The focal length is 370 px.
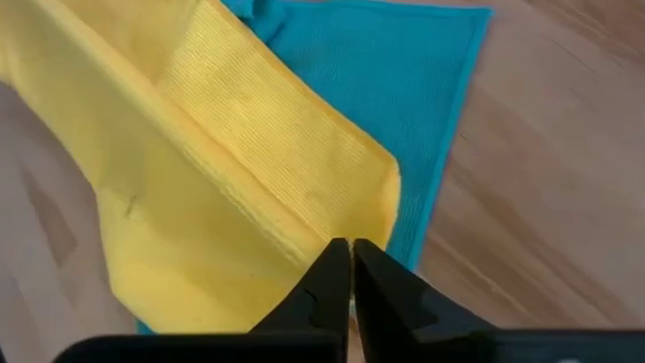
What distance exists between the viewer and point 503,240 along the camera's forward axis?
0.579 feet

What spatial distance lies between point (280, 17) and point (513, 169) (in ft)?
0.531

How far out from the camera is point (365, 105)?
0.209 m

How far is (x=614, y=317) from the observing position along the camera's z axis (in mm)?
157

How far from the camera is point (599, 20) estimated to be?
0.171 metres

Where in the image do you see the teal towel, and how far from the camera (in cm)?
[416,87], 19.9 cm

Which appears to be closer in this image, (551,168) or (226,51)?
(551,168)

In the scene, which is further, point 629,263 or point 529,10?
point 529,10

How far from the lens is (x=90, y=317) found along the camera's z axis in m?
0.276

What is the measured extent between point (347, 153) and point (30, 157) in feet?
0.980

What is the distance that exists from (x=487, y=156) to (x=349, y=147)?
69 millimetres

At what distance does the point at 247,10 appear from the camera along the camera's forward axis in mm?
233

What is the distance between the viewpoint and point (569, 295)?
0.538ft

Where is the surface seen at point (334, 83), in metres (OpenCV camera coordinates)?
(0.007, -0.057, 0.217)

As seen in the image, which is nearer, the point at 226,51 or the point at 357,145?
the point at 357,145

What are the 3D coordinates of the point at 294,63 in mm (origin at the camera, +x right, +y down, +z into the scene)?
(-17, -72, 229)

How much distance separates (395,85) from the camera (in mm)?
203

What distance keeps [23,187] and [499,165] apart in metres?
0.379
